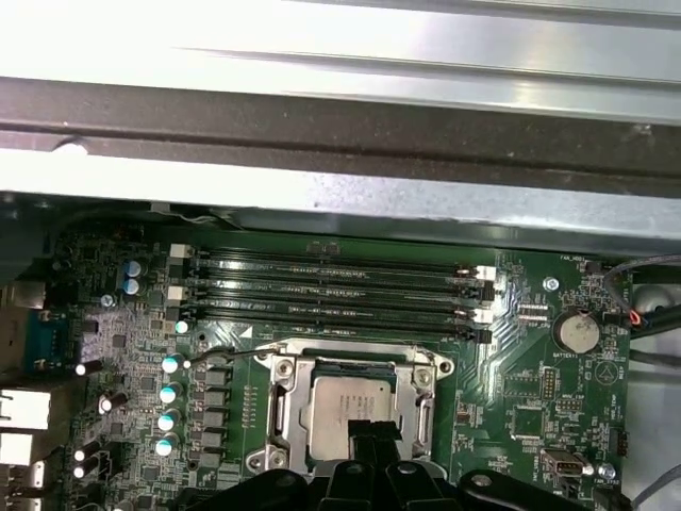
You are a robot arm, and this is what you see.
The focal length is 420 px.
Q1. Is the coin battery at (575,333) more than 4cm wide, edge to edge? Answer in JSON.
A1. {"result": false}

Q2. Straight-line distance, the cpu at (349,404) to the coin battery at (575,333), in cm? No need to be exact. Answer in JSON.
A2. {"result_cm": 12}

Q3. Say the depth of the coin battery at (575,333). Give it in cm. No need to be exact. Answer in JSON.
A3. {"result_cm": 21}

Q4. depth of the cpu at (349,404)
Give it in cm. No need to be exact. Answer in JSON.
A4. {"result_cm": 21}

